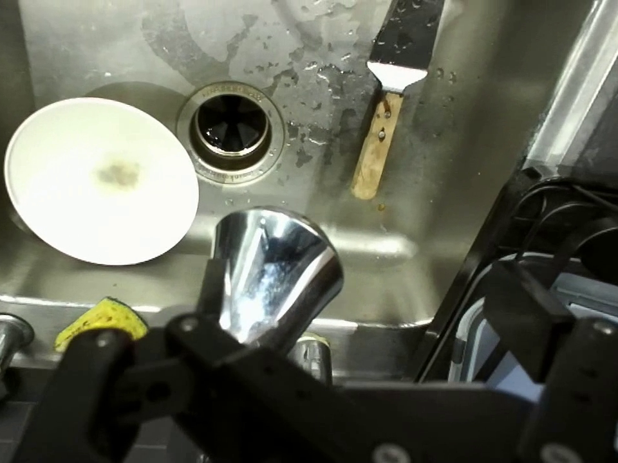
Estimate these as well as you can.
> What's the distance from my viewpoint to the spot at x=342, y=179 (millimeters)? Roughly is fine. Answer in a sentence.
The picture puts the spot at x=342, y=179 at a depth of 537 mm.
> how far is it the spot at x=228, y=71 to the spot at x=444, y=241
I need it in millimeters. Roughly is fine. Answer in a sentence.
The segment joining the spot at x=228, y=71 and the spot at x=444, y=241 has a length of 280 mm.
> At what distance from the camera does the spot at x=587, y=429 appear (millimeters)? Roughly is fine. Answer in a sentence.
In camera coordinates, the spot at x=587, y=429 has a depth of 78 mm.
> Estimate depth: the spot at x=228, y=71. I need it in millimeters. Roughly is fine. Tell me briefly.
The spot at x=228, y=71 sits 458 mm from the camera.
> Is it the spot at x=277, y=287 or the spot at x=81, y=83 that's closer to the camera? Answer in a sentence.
Of the spot at x=277, y=287 and the spot at x=81, y=83, the camera is closer to the spot at x=277, y=287.
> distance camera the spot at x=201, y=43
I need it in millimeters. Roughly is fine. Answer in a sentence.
Relative to the camera, the spot at x=201, y=43 sits at a depth of 439 mm.
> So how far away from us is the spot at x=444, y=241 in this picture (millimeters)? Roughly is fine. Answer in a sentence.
The picture puts the spot at x=444, y=241 at a depth of 505 mm.
